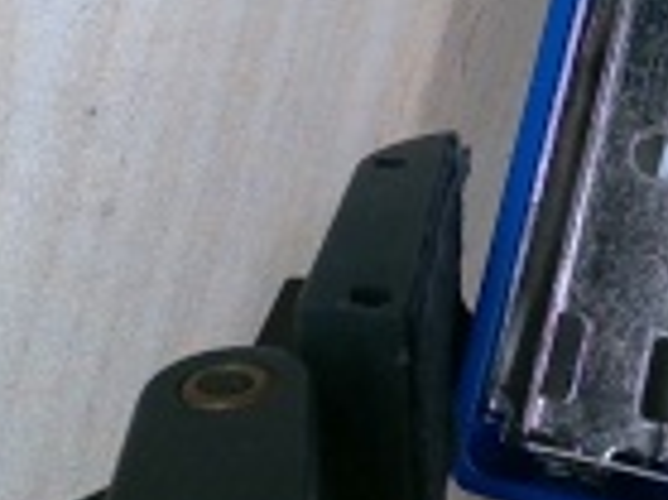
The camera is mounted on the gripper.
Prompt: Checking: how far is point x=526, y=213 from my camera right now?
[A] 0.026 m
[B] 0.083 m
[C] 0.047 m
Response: B

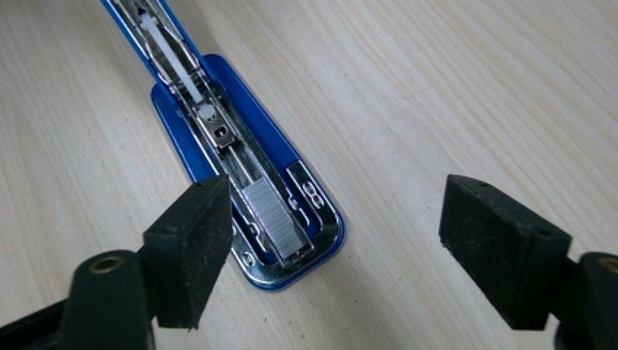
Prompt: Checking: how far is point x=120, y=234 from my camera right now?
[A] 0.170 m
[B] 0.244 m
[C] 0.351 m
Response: A

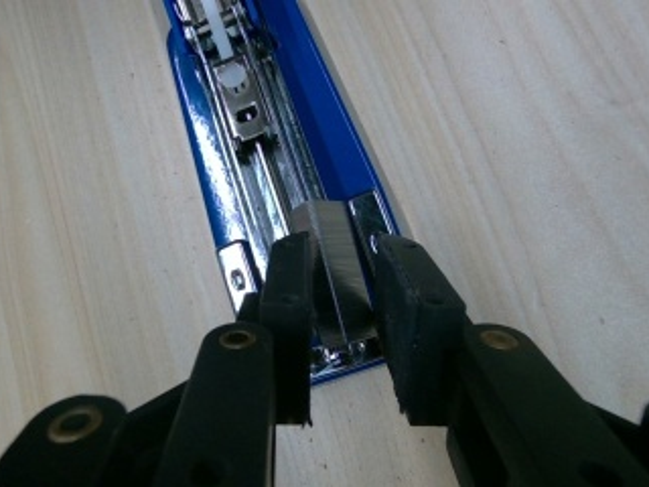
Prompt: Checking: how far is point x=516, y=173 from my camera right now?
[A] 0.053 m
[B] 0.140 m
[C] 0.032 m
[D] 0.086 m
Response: B

